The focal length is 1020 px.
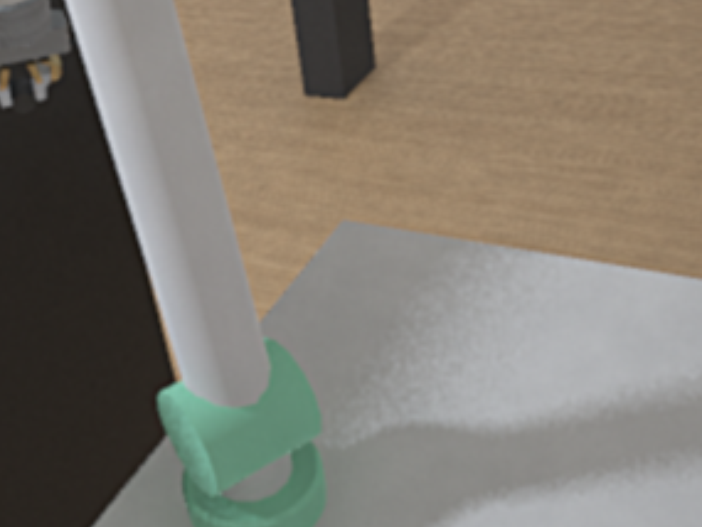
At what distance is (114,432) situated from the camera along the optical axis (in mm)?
1371

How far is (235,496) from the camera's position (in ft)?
2.560

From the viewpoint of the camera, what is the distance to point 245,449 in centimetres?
73.4

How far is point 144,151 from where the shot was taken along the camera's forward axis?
2.084 ft

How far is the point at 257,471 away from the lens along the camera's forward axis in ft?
2.517

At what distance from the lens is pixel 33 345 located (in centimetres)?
118.6
